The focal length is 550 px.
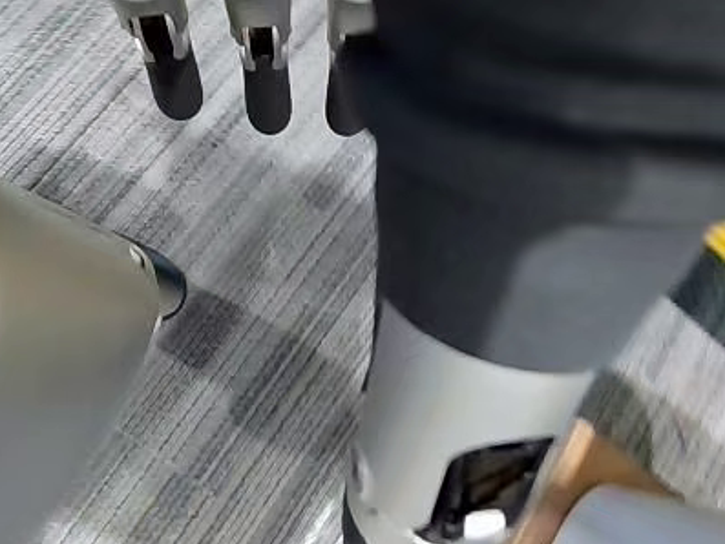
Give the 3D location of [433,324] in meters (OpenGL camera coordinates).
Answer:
(0.010, -0.008, -0.081)

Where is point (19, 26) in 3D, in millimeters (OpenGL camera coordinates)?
(-332, 238, -515)

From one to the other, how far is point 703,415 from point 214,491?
50.9 centimetres

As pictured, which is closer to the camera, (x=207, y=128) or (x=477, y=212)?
(x=477, y=212)

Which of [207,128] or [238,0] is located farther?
[207,128]

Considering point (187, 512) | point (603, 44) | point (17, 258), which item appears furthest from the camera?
point (187, 512)

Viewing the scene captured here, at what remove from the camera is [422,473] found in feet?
0.326

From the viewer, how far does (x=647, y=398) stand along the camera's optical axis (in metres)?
0.591

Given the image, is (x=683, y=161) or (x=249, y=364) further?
(x=249, y=364)

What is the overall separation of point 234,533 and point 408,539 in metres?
0.457

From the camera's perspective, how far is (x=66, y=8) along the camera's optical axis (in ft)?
1.732

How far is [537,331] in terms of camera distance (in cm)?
7.5

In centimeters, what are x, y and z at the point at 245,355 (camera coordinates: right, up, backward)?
(-11.2, -7.9, -52.5)

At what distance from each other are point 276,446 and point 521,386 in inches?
18.87

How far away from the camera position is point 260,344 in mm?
530

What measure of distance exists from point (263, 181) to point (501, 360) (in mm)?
495

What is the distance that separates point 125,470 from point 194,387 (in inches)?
3.64

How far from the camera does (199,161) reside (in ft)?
1.757

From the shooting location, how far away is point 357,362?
0.552 metres

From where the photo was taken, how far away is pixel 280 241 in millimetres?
545

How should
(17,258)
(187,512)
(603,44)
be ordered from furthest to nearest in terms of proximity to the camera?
(187,512) > (17,258) > (603,44)

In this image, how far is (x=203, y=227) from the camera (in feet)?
1.730

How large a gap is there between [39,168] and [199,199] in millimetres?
147
